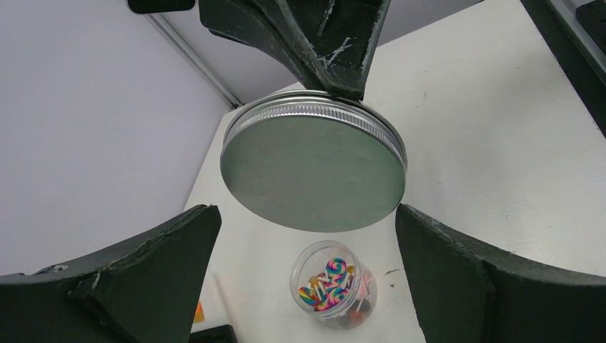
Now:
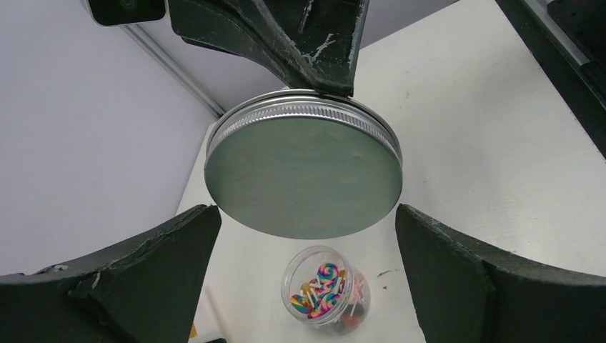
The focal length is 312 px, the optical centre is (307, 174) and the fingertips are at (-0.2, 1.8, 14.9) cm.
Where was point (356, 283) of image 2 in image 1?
[364, 279]
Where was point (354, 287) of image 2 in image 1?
[362, 283]
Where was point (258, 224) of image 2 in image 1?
[269, 214]
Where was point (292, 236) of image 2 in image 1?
[300, 228]
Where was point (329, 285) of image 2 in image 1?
[337, 280]
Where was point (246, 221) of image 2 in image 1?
[258, 210]
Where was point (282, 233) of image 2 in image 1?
[291, 224]
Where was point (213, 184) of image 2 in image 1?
[227, 173]
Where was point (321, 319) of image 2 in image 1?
[328, 313]
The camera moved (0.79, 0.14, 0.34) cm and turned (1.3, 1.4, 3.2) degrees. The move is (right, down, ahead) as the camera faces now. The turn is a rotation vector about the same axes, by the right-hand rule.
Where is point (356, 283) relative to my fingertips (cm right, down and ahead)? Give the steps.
Match in image 1: (364, 279)
Lens distortion: small
Without the rotation = (364, 279) rotated by (-1.3, -1.4, -3.2) degrees = (363, 283)
Parallax in x = 363 - 356 = 7 px, too small to triangulate
Depth ≈ 33.2 cm
Right of the camera = (x - centre x) × depth / focal length = (356 - 307) × 33.2 / 312 = 5.2 cm
Down from the camera = (y - centre y) × depth / focal length = (283 - 174) × 33.2 / 312 = 11.6 cm
Offset = (right, down, depth) - fingertips = (5.2, 11.6, 33.2) - (-0.2, 1.8, 14.9) = (5.4, 9.8, 18.3) cm
Between the fingers? no
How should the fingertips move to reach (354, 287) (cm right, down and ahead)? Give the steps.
Match in image 1: (362, 283)
Lens distortion: small
Without the rotation = (362, 283) rotated by (-1.3, -1.4, -3.2) degrees = (361, 287)
Parallax in x = 361 - 354 = 7 px, too small to triangulate
Depth ≈ 32.5 cm
Right of the camera = (x - centre x) × depth / focal length = (354 - 307) × 32.5 / 312 = 4.9 cm
Down from the camera = (y - centre y) × depth / focal length = (287 - 174) × 32.5 / 312 = 11.8 cm
Offset = (right, down, depth) - fingertips = (4.9, 11.8, 32.5) - (-0.2, 1.8, 14.9) = (5.1, 10.0, 17.6) cm
Between the fingers? no
